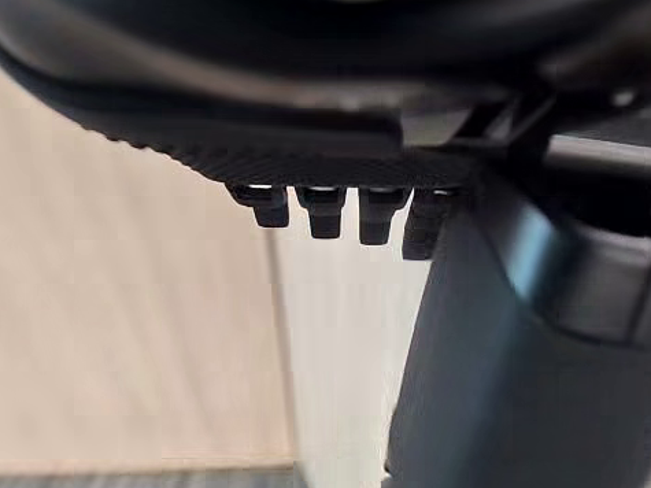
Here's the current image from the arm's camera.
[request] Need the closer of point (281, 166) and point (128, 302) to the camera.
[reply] point (281, 166)
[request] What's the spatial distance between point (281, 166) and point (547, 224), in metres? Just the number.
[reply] 0.037
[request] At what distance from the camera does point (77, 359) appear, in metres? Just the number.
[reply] 0.693
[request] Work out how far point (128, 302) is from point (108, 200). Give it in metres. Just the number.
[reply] 0.166
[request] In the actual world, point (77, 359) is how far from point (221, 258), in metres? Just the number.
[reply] 0.328
